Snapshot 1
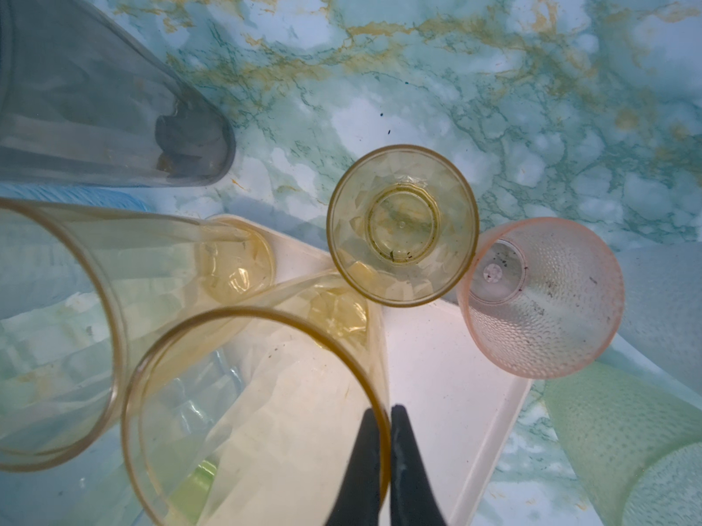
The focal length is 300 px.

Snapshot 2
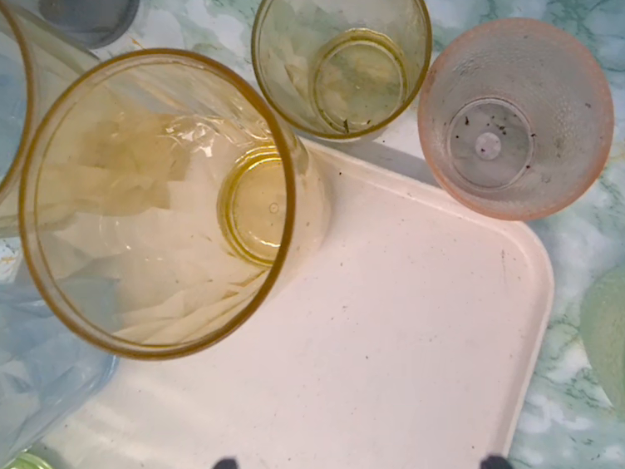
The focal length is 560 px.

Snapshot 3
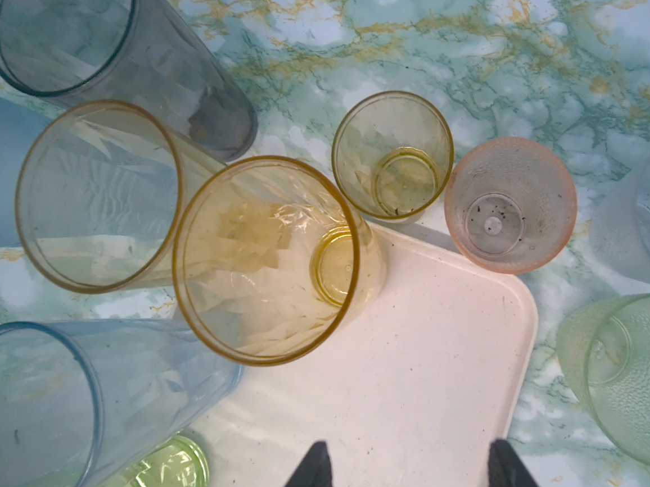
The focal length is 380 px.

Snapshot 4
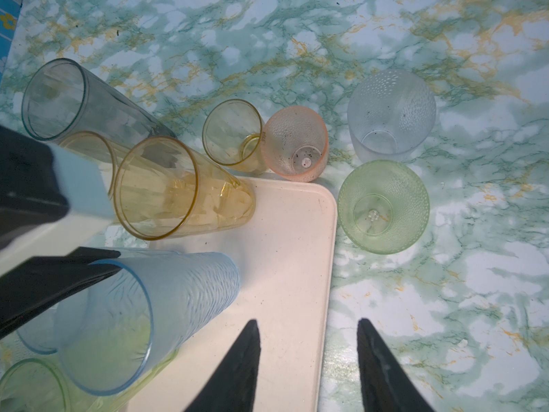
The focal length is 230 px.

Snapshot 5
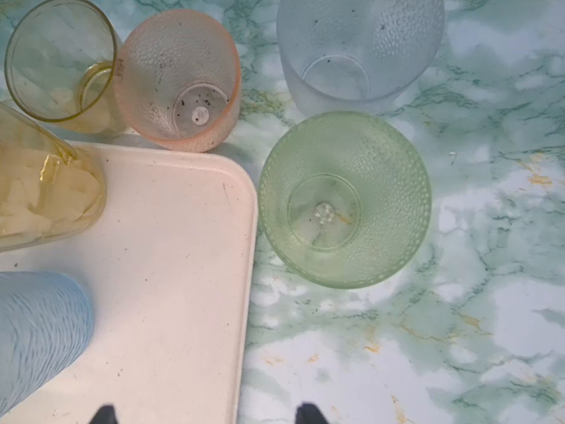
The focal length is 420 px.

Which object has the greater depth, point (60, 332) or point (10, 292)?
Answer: Point (60, 332).
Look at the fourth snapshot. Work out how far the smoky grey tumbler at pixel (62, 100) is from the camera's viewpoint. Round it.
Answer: Roughly 12 inches.
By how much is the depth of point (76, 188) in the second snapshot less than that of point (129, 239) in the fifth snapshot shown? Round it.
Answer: 4 inches.
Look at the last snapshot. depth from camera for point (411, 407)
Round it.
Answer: Roughly 11 inches.
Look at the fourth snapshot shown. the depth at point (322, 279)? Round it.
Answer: Roughly 11 inches.
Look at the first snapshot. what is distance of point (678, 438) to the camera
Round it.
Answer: Roughly 4 inches.
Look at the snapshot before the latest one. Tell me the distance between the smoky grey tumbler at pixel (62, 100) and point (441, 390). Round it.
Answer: Roughly 21 inches.
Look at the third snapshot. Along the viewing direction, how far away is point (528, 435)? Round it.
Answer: Roughly 10 inches.
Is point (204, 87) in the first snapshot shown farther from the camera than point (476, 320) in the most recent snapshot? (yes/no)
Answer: No.
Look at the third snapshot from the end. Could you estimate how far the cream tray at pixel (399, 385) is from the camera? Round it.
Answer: Roughly 11 inches.
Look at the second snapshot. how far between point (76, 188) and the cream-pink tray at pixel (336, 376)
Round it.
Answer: Roughly 6 inches.
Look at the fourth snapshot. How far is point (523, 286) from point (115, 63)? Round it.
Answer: Roughly 27 inches.
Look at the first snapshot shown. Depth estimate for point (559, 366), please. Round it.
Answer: Roughly 5 inches.
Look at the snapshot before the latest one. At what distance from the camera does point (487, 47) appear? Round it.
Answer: Roughly 10 inches.
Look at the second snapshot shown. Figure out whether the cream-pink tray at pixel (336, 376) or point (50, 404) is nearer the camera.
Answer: Point (50, 404).
